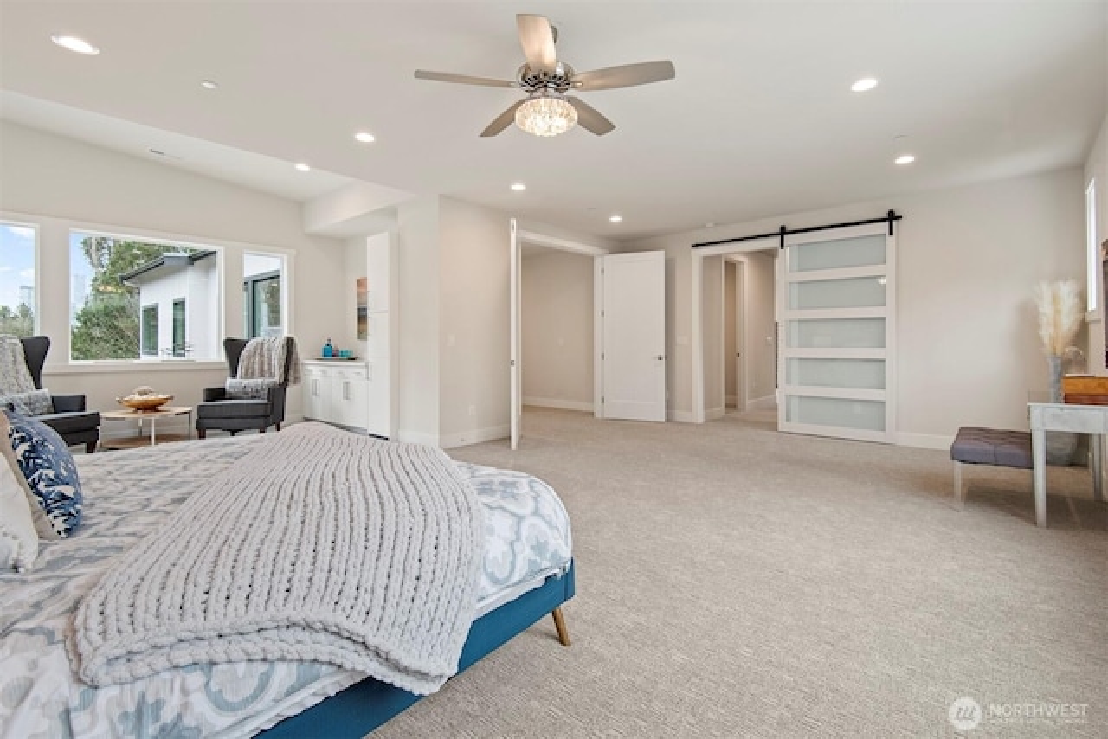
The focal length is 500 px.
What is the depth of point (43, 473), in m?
1.356
